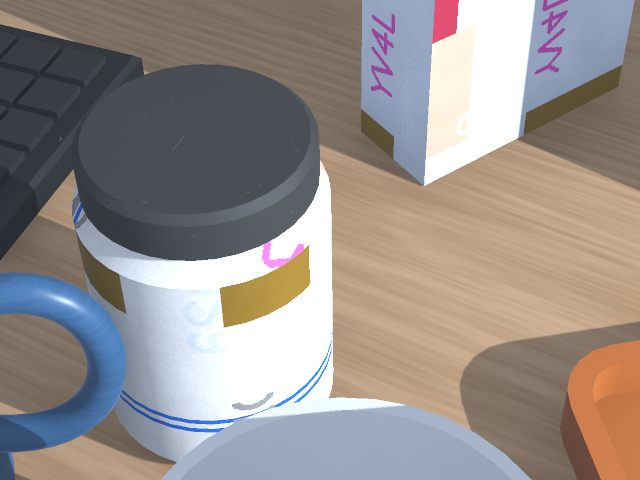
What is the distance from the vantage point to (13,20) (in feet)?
1.66

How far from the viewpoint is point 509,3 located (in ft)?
1.31

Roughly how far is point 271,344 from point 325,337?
2.7 centimetres

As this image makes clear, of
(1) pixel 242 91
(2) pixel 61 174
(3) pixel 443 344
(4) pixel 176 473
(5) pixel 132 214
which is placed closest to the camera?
(4) pixel 176 473

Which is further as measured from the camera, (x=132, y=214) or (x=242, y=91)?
(x=242, y=91)

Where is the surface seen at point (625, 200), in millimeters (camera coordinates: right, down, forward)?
(103, -13, 425)

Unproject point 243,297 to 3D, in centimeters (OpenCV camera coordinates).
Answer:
(-1.8, 1.4, 29.8)

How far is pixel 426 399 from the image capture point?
366 mm

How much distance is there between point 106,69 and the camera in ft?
1.50

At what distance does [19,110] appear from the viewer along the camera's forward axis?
0.44 m

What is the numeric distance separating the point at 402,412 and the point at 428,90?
179 millimetres

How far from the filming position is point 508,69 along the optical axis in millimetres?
420

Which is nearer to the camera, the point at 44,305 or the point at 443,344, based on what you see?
the point at 44,305

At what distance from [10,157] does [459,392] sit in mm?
170

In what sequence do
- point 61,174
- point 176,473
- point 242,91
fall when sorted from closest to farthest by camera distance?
point 176,473
point 242,91
point 61,174

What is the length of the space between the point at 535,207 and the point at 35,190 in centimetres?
16.7

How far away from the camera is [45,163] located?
1.386 feet

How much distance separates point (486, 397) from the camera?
367 mm

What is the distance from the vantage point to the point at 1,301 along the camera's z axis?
0.958ft

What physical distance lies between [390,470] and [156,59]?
27.1 centimetres

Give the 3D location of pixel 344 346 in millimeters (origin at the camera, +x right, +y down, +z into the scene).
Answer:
(7, 32, 381)

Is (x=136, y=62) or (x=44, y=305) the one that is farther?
(x=136, y=62)

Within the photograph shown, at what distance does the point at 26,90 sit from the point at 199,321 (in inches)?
7.21
